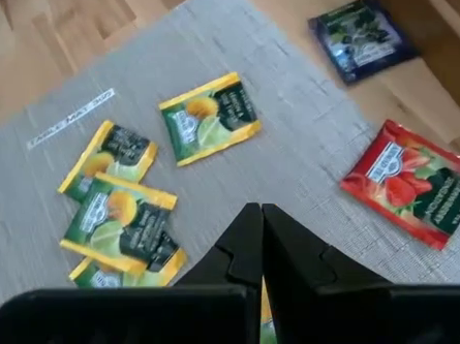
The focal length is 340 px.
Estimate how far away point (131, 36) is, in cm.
34.4
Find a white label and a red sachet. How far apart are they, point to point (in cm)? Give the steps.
White label: at (387, 167), depth ≈ 23.7 cm
Red sachet: at (411, 179), depth ≈ 23.1 cm
Gap in the image plane ≈ 1.6 cm
Depth gap = 23.7 - 23.1 = 0.6 cm
Straight-line distance = √(gap in the image plane² + depth gap²) = √(1.6² + 0.6²) = 1.7 cm
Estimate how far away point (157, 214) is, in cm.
26.3
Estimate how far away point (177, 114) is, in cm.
29.5
